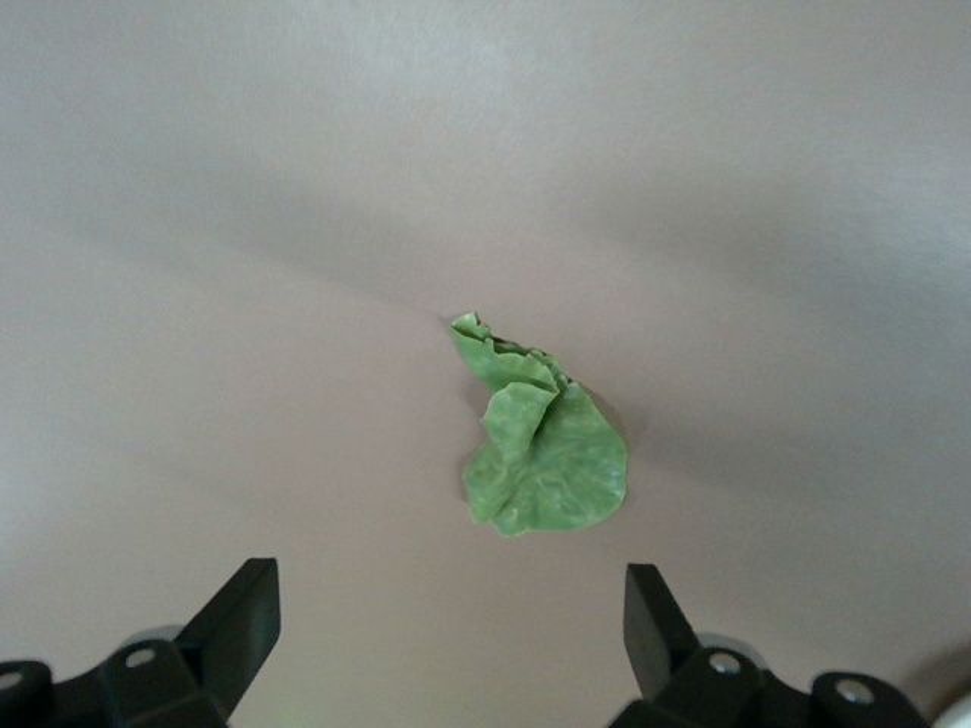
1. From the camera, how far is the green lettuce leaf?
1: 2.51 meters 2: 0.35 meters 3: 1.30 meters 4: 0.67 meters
2
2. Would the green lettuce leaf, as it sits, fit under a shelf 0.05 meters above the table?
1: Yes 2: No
1
